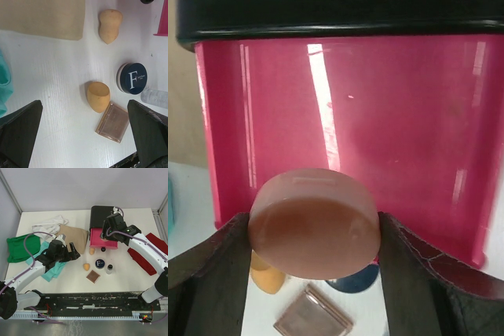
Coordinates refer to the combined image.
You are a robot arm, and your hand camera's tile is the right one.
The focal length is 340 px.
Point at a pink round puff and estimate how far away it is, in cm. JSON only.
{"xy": [314, 221], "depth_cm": 12.8}
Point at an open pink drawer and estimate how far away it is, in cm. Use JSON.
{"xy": [363, 94], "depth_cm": 20.6}
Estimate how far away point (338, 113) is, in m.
0.21
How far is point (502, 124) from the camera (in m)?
0.16
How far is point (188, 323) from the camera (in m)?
0.07
